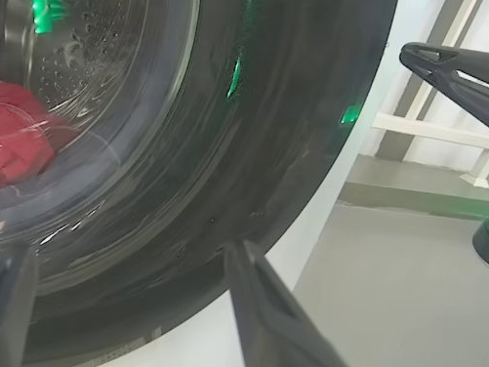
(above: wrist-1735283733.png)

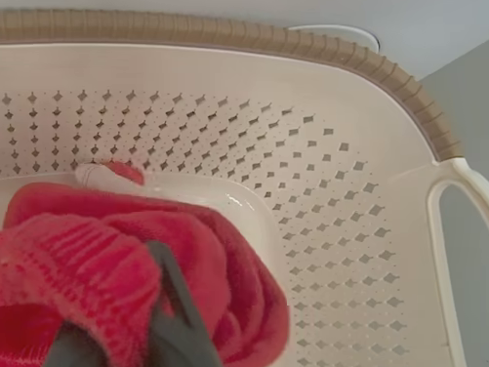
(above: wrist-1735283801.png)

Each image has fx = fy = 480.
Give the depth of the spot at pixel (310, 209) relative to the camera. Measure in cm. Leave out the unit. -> 25.7
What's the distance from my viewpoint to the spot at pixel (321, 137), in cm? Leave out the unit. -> 25.0
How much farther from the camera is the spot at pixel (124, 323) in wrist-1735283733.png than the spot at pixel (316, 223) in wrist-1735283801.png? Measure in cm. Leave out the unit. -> 4.8
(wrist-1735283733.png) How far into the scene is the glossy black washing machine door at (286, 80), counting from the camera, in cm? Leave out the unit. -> 26.2
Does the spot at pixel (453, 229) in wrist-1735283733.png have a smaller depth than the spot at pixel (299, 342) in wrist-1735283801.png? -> nope
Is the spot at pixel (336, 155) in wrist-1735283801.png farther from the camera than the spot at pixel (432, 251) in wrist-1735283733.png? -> nope
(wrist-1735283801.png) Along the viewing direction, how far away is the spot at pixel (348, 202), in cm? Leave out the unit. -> 24.2
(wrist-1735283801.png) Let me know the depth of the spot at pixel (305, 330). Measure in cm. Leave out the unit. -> 25.1
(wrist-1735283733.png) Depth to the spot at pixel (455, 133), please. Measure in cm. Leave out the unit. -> 146.3
